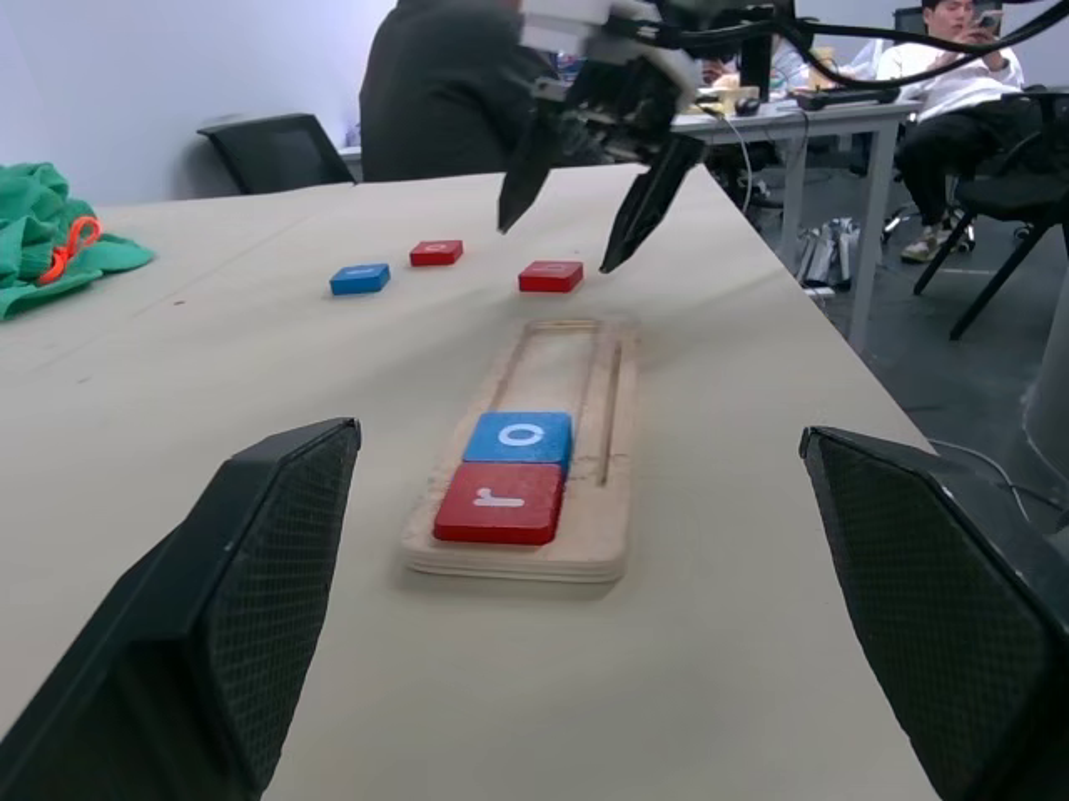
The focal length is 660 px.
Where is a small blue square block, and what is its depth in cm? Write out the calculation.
Pixel: (361, 279)
Opposite edges: (330, 282), (389, 277)
Span in pixels = sqrt((389 - 330)^2 + (282 - 277)^2) = 59 px
Real span: about 3.5 cm
Distance = focal length * real span / span in pixels = 660 * 3.5 / 59 = 39.2 cm
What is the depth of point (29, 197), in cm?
46.3
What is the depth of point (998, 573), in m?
0.061
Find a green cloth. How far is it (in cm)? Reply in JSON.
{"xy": [39, 209], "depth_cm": 46.8}
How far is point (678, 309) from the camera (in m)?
0.324
